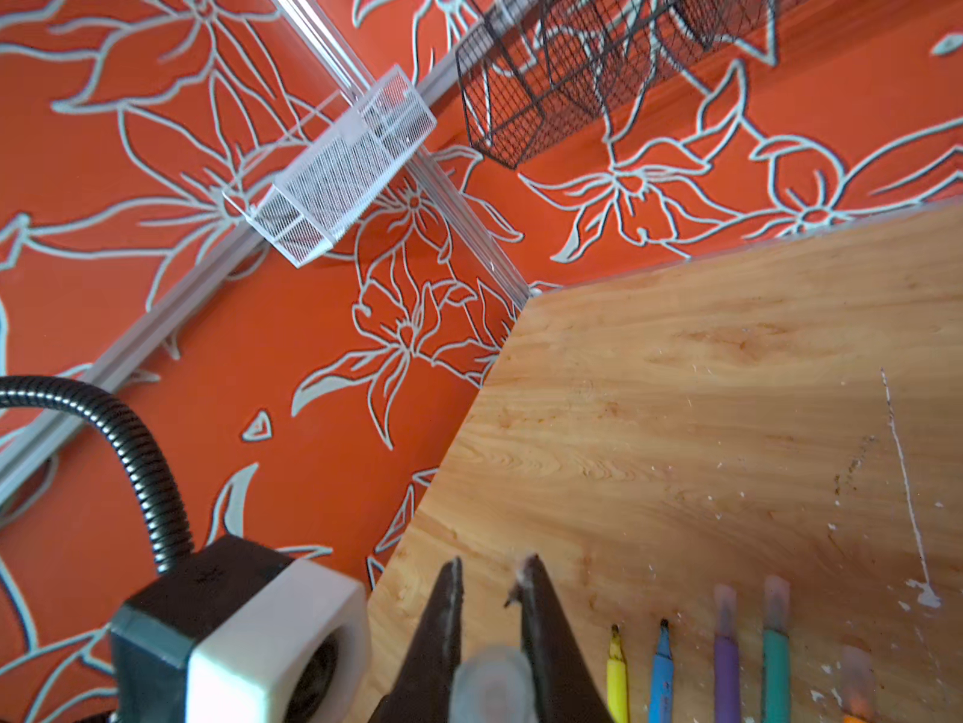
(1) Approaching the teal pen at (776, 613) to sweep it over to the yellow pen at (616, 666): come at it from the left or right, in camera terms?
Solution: right
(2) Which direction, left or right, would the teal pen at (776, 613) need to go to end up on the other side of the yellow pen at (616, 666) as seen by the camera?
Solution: left
